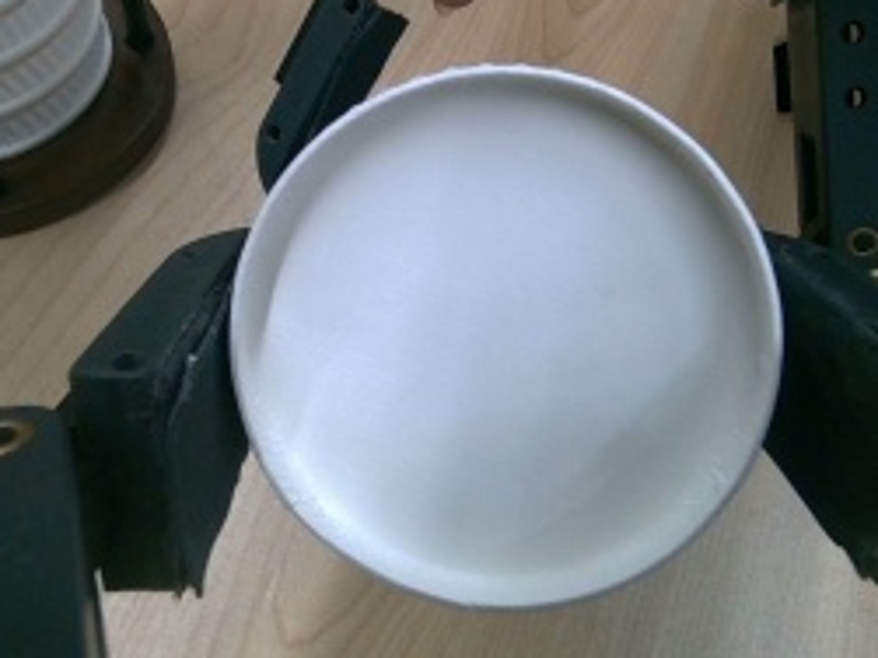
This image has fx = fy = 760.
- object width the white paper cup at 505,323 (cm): 5.6
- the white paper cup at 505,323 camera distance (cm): 8.0
